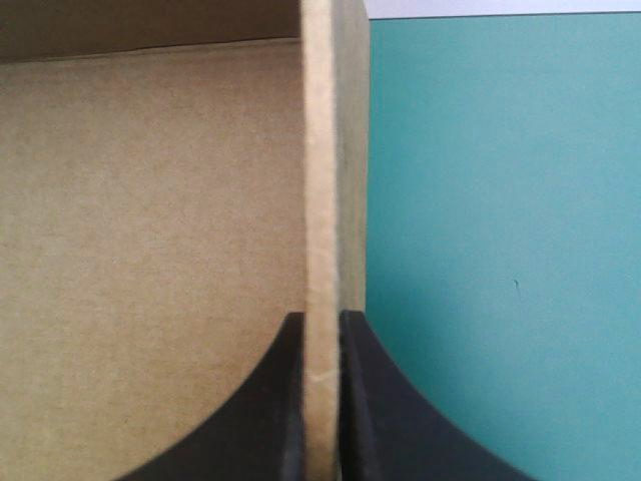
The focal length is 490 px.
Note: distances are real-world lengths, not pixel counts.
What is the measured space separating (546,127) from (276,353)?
30.6cm

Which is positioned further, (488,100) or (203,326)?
(488,100)

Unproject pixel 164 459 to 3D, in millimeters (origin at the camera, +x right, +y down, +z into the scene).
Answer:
(-19, 31, 63)

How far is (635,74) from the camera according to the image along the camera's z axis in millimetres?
332

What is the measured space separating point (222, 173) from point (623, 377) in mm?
251

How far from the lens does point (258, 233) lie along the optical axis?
0.546 ft

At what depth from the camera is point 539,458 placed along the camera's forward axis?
0.275m

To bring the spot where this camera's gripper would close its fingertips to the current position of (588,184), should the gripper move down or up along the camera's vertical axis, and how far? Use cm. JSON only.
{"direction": "up", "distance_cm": 5.3}

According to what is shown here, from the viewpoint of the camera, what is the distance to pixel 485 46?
37.1cm

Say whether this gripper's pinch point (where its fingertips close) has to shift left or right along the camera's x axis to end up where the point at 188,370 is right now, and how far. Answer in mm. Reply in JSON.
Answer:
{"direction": "left", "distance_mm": 45}

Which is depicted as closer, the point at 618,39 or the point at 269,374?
the point at 269,374

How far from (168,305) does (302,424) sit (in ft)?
0.327

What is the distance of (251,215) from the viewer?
0.545 feet

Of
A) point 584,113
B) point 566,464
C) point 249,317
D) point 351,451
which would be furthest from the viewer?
point 584,113

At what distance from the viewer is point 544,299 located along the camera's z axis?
0.304 m

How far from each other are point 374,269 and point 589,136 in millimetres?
166

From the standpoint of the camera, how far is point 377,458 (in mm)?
64

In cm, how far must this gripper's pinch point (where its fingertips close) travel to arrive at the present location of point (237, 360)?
5.5

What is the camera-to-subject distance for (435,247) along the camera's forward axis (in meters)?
0.336

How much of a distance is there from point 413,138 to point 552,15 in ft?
0.438

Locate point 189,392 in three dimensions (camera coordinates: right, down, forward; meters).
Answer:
(-0.044, 0.059, 0.168)

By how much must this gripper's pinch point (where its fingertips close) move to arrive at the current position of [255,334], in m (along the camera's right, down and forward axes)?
(-0.023, 0.007, 0.044)

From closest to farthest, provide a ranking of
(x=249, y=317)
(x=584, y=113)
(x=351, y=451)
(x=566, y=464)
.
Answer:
(x=351, y=451) → (x=249, y=317) → (x=566, y=464) → (x=584, y=113)

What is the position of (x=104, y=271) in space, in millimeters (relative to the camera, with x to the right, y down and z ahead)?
(-74, 19, 171)

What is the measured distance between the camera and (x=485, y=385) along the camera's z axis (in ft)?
0.973

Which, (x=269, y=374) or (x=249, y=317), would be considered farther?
(x=249, y=317)

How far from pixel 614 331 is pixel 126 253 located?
10.51 inches
